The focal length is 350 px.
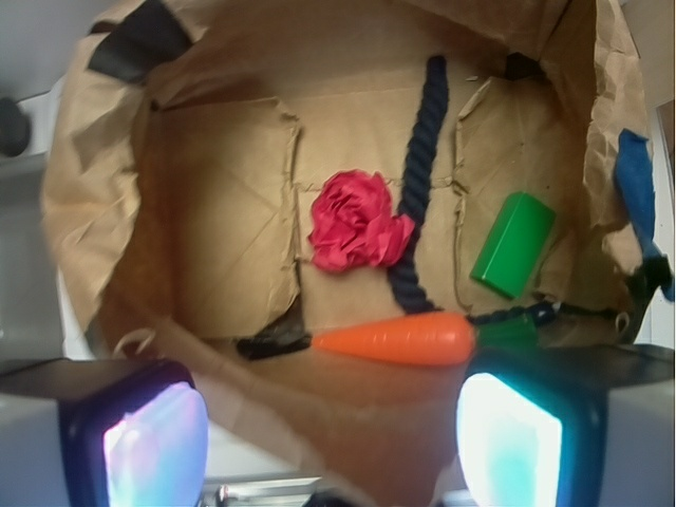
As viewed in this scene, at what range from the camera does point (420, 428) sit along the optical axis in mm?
144

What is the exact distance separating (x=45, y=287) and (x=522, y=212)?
38.5cm

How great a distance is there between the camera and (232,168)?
227mm

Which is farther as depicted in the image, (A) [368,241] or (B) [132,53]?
(A) [368,241]

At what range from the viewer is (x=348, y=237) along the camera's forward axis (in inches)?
7.74

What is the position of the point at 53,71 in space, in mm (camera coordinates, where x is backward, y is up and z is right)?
(-231, 136, -195)

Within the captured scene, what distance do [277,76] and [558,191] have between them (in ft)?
0.654

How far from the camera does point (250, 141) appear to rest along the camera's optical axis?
0.739 feet

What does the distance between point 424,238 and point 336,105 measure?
0.105 meters

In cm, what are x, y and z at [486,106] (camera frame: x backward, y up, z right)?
(-22.0, 9.9, 10.7)

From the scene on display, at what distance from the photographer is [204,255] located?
0.227 metres

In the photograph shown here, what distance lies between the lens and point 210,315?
22.6 centimetres

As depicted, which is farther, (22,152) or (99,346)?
(22,152)

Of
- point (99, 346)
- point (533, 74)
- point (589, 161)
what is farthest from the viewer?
point (533, 74)

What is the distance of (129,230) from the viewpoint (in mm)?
135

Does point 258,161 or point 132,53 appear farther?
point 258,161

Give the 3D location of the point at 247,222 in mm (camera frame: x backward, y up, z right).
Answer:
(-227, 24, -48)

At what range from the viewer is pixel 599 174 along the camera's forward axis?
13.7cm

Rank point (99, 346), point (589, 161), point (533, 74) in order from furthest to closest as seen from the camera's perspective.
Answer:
1. point (533, 74)
2. point (589, 161)
3. point (99, 346)

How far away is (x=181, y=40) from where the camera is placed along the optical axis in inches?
5.40

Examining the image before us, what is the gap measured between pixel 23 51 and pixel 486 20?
314mm

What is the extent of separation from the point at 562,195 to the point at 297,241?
0.175 meters

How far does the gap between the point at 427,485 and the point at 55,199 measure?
0.179 m
